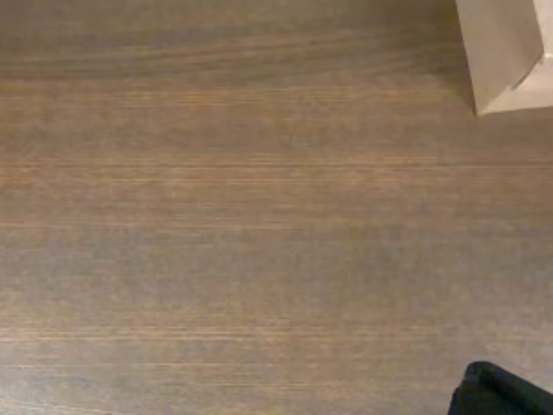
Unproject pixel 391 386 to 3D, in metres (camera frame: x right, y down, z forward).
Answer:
(0.066, 0.106, 0.377)

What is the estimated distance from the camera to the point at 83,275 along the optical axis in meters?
0.388

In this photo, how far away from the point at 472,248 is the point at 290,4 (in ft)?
0.653

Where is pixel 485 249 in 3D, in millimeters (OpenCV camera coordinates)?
(124, 25, 390)

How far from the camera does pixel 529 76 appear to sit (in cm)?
32.8

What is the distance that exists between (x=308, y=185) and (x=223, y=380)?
0.442ft

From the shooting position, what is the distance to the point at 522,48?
0.325 m

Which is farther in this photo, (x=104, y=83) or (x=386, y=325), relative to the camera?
(x=104, y=83)

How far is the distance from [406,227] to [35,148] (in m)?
0.254

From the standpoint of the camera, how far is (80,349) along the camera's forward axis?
1.249 feet

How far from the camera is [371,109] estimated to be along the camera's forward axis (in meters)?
0.405

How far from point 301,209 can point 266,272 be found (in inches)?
1.82

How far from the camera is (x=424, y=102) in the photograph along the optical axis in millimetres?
405

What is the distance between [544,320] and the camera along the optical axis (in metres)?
0.383

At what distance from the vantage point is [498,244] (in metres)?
0.390

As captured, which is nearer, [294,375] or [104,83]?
[294,375]

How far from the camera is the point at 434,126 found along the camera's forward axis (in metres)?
0.402

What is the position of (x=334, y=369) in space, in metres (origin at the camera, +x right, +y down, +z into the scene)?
(0.033, 0.098, 0.379)

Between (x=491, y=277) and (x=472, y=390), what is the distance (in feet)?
1.004

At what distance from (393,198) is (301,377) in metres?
0.125
